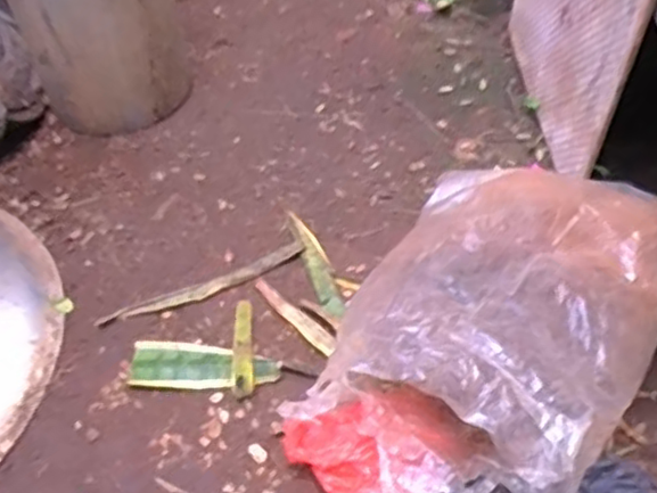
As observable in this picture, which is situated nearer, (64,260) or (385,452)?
(385,452)

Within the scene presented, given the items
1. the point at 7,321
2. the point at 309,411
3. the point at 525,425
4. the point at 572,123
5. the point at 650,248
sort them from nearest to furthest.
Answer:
1. the point at 525,425
2. the point at 309,411
3. the point at 650,248
4. the point at 7,321
5. the point at 572,123

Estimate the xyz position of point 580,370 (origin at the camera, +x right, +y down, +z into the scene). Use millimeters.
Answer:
(203, 101, 600)

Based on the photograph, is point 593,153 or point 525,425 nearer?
point 525,425

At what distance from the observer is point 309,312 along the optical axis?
2.759 feet

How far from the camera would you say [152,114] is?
1.08m

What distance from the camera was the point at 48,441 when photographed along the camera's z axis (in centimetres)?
74.8

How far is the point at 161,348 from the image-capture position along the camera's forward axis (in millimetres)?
811

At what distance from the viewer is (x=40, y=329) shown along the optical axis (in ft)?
2.73

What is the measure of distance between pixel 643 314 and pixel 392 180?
407 millimetres

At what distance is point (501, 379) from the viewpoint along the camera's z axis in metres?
0.53

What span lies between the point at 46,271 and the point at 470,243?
515 millimetres

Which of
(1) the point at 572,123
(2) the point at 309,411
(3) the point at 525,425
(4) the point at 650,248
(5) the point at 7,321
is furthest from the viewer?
(1) the point at 572,123

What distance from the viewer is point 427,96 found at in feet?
3.61

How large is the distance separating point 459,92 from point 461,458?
60.1cm

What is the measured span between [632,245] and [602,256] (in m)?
0.04

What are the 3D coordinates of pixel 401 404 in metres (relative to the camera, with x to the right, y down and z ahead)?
(0.067, 0.146, 0.683)

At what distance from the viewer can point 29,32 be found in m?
1.01

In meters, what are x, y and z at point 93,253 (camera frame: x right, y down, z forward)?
(-0.293, 0.010, 0.930)

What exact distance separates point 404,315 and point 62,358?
1.412 ft

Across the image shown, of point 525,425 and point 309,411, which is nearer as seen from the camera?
point 525,425

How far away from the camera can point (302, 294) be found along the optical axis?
857 mm

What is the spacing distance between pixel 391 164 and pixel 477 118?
0.15 m
